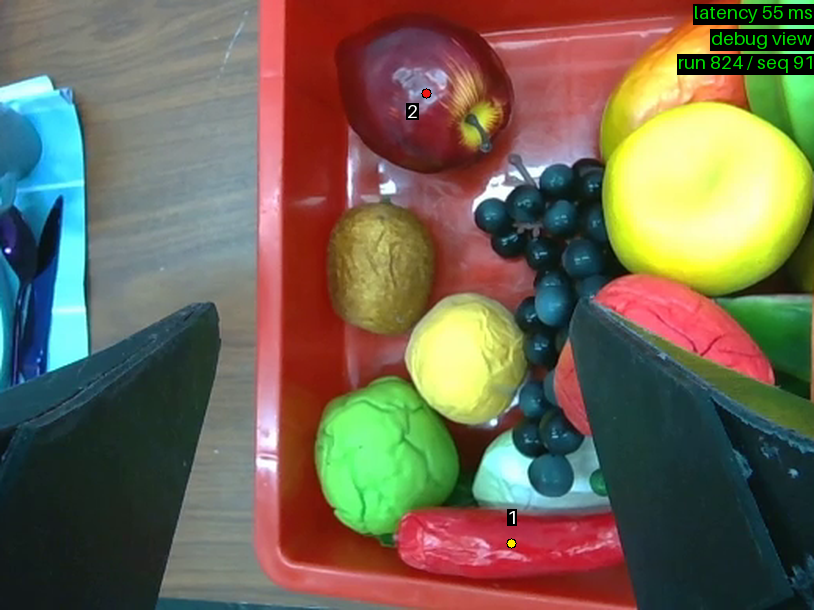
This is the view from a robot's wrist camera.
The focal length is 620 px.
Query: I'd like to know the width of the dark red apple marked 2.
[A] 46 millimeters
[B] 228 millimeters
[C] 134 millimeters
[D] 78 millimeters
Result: D
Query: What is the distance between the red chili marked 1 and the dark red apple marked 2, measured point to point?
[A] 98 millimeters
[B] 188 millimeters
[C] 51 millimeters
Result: B
